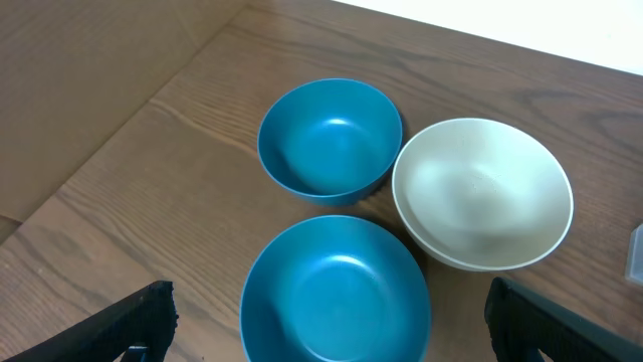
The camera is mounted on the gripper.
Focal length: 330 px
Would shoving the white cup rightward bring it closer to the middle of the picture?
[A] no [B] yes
A
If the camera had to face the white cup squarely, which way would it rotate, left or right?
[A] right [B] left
A
